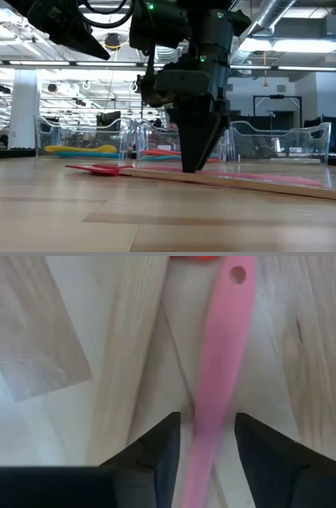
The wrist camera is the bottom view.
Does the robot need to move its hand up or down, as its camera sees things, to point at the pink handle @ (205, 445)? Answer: Down
